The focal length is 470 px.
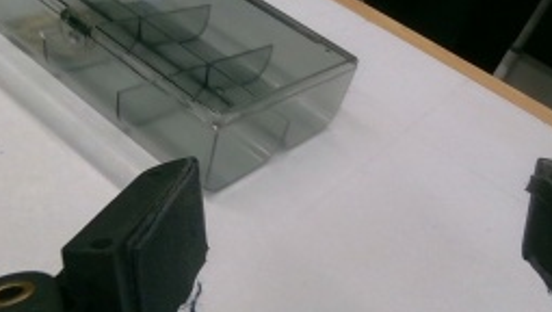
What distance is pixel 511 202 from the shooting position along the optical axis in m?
0.294

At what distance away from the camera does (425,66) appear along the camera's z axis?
1.409 feet

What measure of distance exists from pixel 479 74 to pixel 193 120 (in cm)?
41.0

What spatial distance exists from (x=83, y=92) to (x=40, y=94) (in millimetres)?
22

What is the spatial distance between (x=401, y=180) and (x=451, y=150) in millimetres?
67

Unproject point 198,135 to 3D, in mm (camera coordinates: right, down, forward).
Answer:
(-33, -9, 208)

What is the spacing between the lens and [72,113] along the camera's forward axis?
0.255m

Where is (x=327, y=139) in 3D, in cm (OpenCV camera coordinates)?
(3.3, -1.0, 29.6)

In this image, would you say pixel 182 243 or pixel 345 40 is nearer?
pixel 182 243

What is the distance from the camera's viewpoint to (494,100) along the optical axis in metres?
0.411

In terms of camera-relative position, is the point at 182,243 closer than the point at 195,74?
Yes

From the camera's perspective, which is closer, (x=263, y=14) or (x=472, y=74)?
(x=263, y=14)

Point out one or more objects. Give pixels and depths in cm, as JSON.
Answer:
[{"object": "box", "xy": [163, 44], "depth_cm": 32.4}]

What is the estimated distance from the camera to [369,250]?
0.751 feet

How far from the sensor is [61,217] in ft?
0.662

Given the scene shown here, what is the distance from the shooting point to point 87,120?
25.4 centimetres

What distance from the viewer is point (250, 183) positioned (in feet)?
0.809

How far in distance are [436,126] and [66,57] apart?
24.8cm
